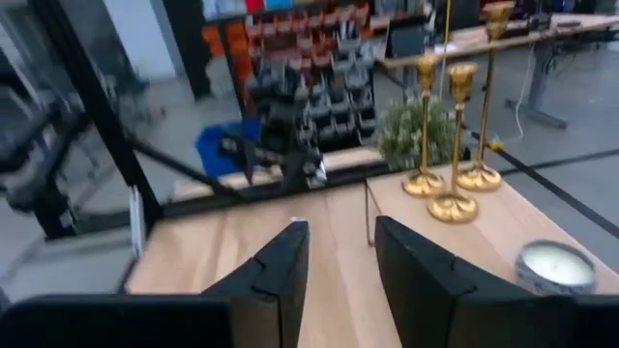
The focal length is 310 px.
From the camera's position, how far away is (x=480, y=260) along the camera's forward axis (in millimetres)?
355

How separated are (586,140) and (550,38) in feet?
2.804

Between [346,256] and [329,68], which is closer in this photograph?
[346,256]

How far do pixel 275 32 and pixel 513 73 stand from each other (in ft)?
10.808

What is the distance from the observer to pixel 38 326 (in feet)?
0.116

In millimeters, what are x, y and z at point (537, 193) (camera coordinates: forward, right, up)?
(1976, 1441, -113)

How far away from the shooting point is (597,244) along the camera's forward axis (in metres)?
1.575

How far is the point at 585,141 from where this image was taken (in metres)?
2.410

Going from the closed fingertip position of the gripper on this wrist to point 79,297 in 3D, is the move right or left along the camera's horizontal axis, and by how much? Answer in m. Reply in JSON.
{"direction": "left", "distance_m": 0.037}

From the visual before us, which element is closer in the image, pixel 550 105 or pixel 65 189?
pixel 65 189

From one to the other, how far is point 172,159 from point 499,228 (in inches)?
26.78

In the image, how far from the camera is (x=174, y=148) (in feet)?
10.666

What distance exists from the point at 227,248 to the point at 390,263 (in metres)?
0.628

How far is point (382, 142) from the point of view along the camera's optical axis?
670mm

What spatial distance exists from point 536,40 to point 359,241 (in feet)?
9.062

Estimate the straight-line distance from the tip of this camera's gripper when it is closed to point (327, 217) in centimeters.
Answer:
60.3

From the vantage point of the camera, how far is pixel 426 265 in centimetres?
6.9

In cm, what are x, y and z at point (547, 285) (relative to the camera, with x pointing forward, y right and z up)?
(28.0, 21.4, -9.9)

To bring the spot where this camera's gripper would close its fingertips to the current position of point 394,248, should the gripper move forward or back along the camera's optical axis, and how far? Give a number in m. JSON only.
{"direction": "back", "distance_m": 0.024}

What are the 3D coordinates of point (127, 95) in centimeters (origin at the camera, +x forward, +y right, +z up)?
(432.6, -257.5, 113.0)

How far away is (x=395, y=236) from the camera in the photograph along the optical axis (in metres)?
0.086

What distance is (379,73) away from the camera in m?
2.796

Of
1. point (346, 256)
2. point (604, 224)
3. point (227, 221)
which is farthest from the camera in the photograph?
point (604, 224)

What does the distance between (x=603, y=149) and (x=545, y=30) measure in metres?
1.037

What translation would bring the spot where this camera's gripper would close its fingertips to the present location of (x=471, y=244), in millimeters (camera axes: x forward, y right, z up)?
(270, 184, -64)

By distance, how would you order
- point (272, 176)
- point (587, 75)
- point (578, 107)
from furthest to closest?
point (587, 75)
point (578, 107)
point (272, 176)
